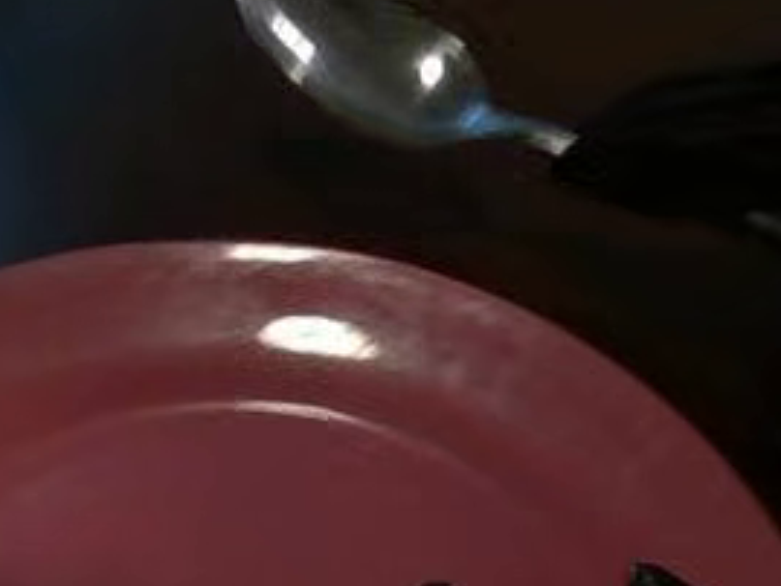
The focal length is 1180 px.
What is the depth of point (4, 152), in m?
0.302
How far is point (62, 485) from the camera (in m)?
0.236
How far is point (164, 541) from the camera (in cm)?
23.1
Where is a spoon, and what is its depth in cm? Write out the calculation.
Position in the image: (373, 59)
Endpoints: (361, 132), (429, 20)
Size in pixels = √((429 − 361)² + (132 − 20)²) = 131 px
Actual size ≈ 3.3 cm
Depth = focal length × actual size / size in pixels = 1180 × 3.3 / 131 = 29.7 cm
